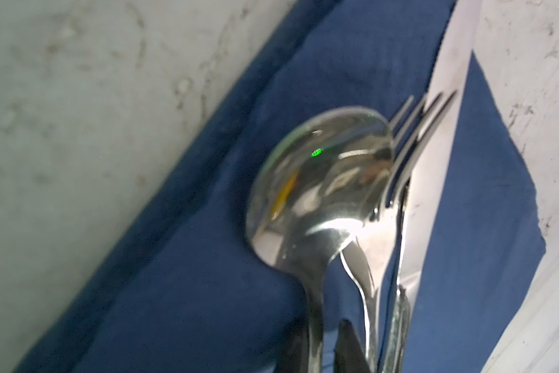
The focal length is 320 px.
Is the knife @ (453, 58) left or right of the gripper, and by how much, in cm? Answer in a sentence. Centering the tool tip on the knife @ (453, 58) calls for a sideways translation of 3.6 cm right.
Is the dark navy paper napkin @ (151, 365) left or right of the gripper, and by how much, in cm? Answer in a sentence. Centering the tool tip on the dark navy paper napkin @ (151, 365) calls for a sideways translation of 3.7 cm left.
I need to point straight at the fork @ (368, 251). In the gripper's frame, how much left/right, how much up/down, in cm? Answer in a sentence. To line the gripper up with the fork @ (368, 251) in its own frame, it should move 1.4 cm right and 2.1 cm up.
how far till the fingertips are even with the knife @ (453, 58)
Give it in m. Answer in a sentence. The knife @ (453, 58) lies ahead of the gripper tips, along the gripper axis, by 0.028 m.
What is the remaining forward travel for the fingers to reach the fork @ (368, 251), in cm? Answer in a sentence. Along where the gripper points, the separation between its tips and the fork @ (368, 251) is 1.3 cm.
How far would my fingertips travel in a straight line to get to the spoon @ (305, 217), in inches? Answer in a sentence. Distance from the claw tips to the spoon @ (305, 217) is estimated at 1.7 in.
